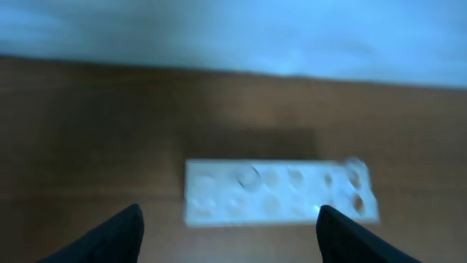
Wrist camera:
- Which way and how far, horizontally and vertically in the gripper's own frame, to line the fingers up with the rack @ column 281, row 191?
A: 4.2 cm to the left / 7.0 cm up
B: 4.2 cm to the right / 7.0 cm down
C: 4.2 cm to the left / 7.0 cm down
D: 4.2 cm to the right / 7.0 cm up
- B
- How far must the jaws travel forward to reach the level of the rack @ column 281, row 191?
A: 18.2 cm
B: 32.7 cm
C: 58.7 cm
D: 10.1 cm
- D
